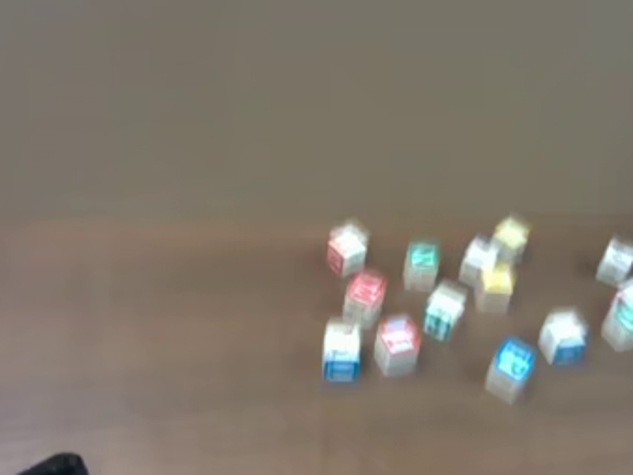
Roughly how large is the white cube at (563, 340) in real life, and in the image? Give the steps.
Physical size: about 5.2 cm
Edge pixels: (563, 309), (563, 363)
Apparent size = 363 - 309 = 54 px
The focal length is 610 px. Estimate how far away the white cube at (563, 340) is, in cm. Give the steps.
Distance = focal length * physical size / apparent size = 610 * 5.2 / 54 = 58.7 cm
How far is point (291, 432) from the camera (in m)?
0.480
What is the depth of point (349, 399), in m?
0.512
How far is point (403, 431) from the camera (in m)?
0.495
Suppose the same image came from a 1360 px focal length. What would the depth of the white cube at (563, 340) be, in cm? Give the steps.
Distance = focal length * physical size / apparent size = 1360 * 5.2 / 54 = 131.0 cm
